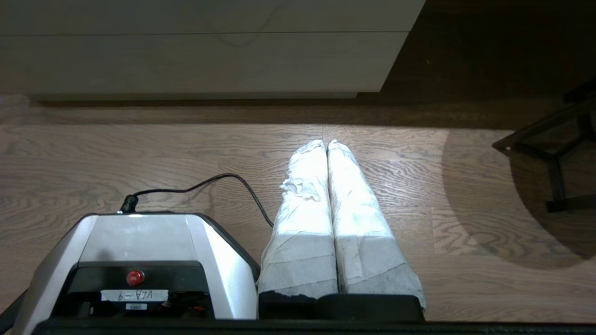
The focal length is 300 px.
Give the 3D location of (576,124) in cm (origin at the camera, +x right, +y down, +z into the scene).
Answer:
(79.3, -13.3, 85.7)

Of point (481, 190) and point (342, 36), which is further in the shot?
point (481, 190)

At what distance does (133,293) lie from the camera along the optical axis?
566mm

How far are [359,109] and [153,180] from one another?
2.093 feet

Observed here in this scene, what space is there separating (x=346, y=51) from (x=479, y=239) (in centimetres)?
59.9

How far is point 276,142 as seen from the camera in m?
0.878

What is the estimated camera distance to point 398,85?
0.901 meters

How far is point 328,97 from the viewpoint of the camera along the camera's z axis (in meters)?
0.884

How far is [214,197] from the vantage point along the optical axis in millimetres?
846

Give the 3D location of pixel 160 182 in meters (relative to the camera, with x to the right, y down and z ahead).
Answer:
(-0.406, 0.034, 0.861)

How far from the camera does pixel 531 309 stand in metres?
0.777

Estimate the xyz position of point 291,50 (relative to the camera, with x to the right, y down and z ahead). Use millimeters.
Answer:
(-21, -252, 631)

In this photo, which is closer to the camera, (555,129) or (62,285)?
(62,285)

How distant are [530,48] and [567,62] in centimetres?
11.1

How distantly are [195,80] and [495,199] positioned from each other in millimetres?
861

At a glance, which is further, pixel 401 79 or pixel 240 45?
pixel 401 79

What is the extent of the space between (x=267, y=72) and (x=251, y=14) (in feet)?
0.689

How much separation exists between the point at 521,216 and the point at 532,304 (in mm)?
227

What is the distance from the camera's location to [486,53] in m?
0.908

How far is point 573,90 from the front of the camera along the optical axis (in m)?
0.843

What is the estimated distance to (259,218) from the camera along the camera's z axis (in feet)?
2.719
